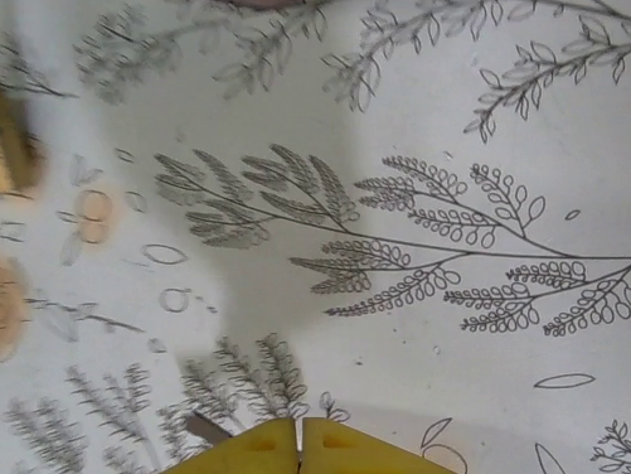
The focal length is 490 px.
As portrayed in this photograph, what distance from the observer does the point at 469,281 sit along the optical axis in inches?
4.05

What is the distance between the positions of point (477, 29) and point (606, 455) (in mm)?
90

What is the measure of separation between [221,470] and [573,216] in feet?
0.268

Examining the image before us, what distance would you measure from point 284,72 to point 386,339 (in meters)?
0.064

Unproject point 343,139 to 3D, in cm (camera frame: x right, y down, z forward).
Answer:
(0.6, -2.2, 11.0)

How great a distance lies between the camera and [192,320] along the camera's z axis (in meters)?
0.113

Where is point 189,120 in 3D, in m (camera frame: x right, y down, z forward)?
(-0.030, -0.028, 0.118)

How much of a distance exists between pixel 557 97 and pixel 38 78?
0.125 meters

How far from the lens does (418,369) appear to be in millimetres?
103

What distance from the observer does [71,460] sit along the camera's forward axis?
0.114 meters

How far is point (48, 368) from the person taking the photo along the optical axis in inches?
4.65

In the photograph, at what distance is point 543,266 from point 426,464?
0.050 metres

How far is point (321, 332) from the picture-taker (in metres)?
0.107

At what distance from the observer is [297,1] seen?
11.6cm

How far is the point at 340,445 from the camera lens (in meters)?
0.079

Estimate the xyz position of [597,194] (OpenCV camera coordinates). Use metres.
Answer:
(0.056, -0.008, 0.100)

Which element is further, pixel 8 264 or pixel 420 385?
pixel 8 264

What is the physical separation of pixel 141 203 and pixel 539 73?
0.093 meters

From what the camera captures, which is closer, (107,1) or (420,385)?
(420,385)

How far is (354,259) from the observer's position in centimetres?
10.7
